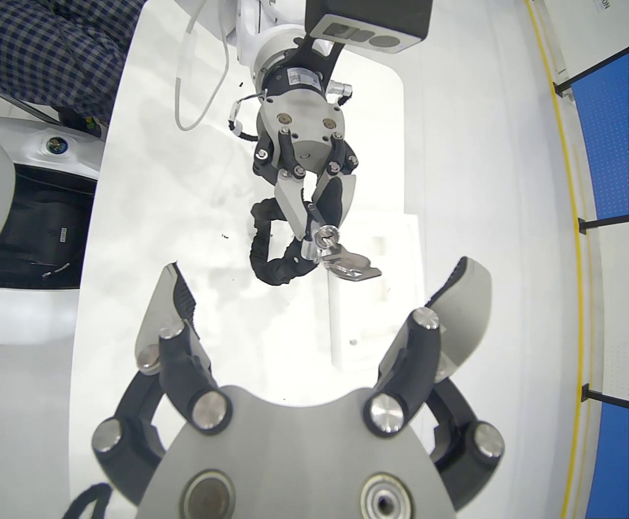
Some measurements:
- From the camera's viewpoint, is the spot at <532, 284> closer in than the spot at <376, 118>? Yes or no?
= no
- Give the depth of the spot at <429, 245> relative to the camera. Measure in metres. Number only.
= 1.35
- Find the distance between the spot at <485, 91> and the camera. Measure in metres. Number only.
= 1.71
